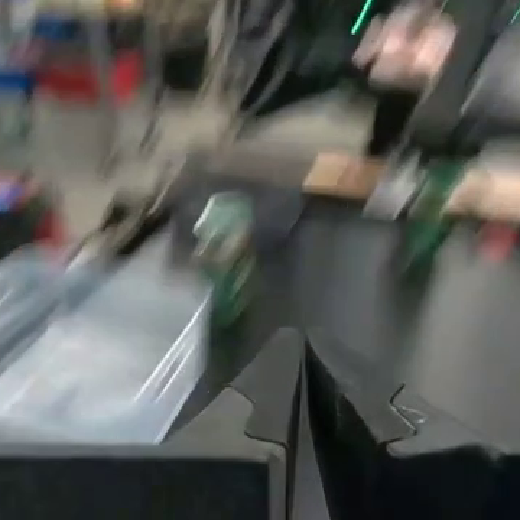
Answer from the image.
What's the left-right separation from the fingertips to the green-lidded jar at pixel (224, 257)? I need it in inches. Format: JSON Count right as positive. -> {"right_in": -1.8}
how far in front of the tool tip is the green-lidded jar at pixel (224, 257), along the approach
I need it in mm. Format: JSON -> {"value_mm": 330}
